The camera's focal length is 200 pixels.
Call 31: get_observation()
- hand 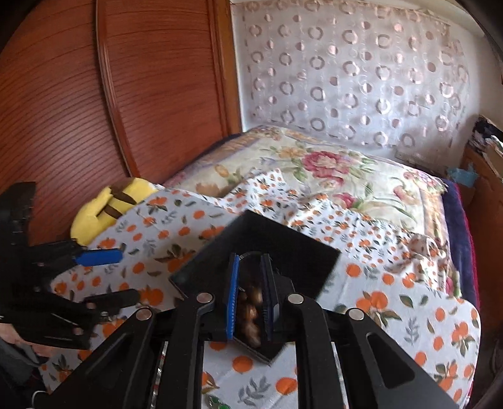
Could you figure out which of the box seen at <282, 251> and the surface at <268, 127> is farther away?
the surface at <268, 127>
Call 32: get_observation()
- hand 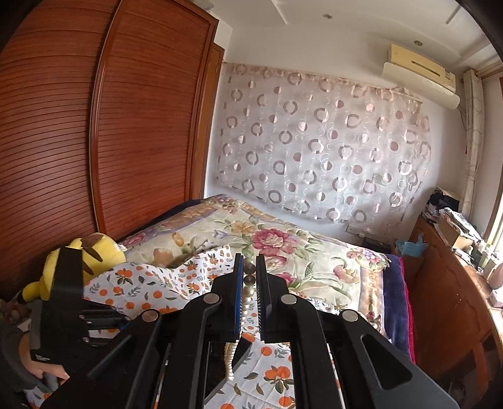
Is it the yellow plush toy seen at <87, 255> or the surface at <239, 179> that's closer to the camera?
the yellow plush toy seen at <87, 255>
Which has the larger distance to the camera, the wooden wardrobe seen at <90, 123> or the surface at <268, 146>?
the surface at <268, 146>
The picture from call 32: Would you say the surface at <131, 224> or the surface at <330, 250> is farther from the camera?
the surface at <330, 250>
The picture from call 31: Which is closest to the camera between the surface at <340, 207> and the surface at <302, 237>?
the surface at <302, 237>
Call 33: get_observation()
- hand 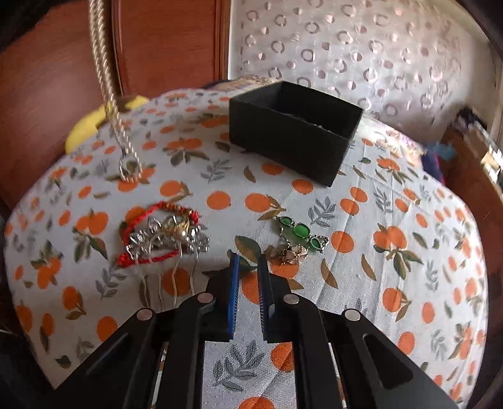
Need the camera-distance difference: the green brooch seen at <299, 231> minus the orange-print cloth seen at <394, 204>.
approximately -3.5 cm
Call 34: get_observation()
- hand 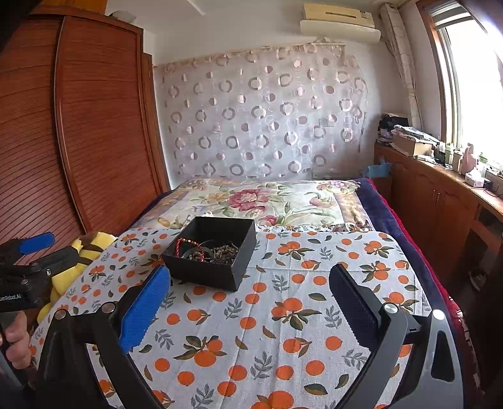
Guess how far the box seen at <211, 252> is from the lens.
approximately 34.3 cm
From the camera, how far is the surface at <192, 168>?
approximately 230.7 cm
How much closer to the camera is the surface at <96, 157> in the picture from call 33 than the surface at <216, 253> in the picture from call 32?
69.4 cm
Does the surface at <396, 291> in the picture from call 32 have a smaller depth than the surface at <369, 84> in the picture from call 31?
yes
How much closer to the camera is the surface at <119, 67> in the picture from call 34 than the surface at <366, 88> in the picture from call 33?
63.7 cm
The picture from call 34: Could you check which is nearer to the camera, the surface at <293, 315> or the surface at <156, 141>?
the surface at <293, 315>
